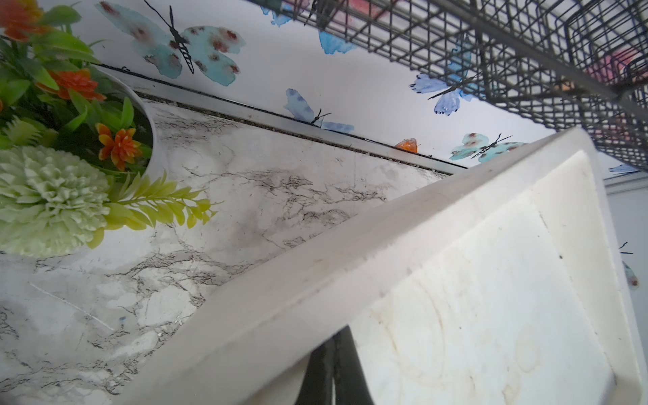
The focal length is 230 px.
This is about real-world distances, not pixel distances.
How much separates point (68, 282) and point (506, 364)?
0.374 metres

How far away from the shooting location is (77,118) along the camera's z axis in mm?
145

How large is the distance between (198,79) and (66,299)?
269mm

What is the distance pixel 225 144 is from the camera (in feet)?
0.984

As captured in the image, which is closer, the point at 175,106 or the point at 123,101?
the point at 123,101

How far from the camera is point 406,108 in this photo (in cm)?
31.3

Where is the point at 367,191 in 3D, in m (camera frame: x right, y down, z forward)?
(0.064, -0.022, 0.360)

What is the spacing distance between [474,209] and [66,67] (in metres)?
0.237

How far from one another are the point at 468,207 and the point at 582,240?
4.78 inches

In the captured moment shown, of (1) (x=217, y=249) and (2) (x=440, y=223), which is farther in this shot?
(1) (x=217, y=249)

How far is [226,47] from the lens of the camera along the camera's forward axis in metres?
0.255

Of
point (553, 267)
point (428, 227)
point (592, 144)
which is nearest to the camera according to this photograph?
point (428, 227)

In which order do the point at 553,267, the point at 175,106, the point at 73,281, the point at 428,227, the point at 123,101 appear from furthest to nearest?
the point at 175,106 → the point at 73,281 → the point at 123,101 → the point at 553,267 → the point at 428,227

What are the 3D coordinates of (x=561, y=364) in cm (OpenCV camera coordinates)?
(14.1, 8.9, 13.7)

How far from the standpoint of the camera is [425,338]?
108mm

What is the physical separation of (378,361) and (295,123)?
1.021 ft

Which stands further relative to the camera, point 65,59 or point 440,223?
point 65,59

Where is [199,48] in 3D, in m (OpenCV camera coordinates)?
(-0.145, -0.168, 0.258)

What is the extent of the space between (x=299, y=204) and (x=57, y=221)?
8.78 inches

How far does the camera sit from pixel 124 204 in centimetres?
15.9

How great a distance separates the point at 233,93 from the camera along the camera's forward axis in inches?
12.31

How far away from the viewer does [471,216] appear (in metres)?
0.082

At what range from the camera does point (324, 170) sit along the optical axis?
0.341m
